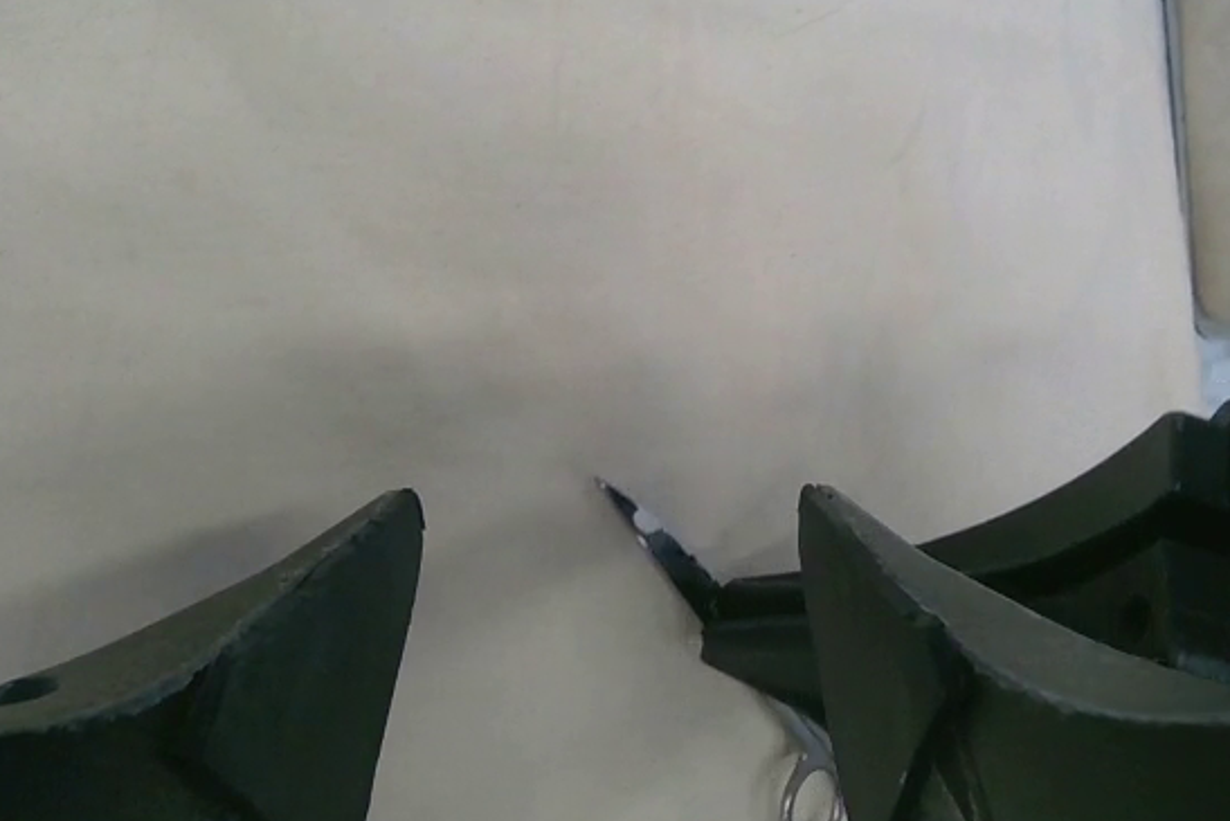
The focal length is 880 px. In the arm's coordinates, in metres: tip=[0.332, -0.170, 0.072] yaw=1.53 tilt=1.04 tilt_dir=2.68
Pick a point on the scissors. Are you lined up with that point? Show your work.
Scissors: at (682, 570)
Spot straight below the gripper: (465, 475)
Offset right in the image ≈ 0.061 m
Offset up in the image ≈ -0.027 m
Image right, in the arm's axes = (cos(yaw), sin(yaw)) = (cos(1.53), sin(1.53)) = (0.041, 0.999)
Image up, in the arm's axes = (-sin(yaw), cos(yaw)) = (-0.999, 0.041)
Move = offset right × image right + offset up × image up = 0.061 × (0.041, 0.999) + (-0.027) × (-0.999, 0.041) = (0.029, 0.060) m
Goal = tip + move = (0.332, -0.170) + (0.029, 0.060) = (0.361, -0.110) m
Distance to move = √(0.029² + 0.060²) = 0.067 m
Lined up (within 0.02 m)? 0.067 ≥ 0.02, so no
